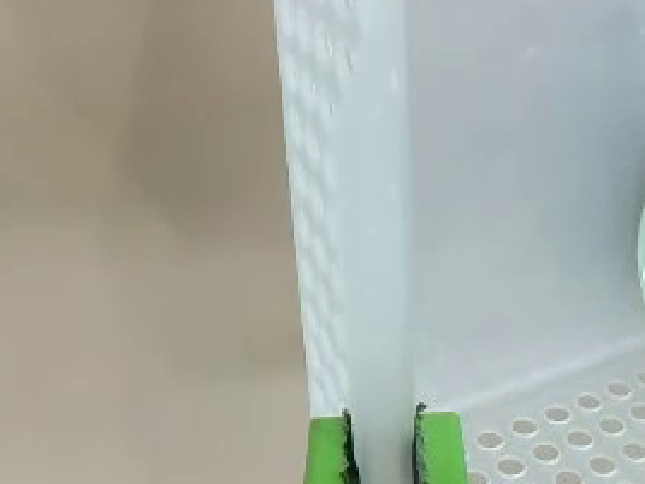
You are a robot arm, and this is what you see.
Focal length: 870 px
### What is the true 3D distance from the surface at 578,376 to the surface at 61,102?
6.8 inches

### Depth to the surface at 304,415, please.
11.7 inches

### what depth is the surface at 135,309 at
10.5 inches

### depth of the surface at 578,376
10.1 inches

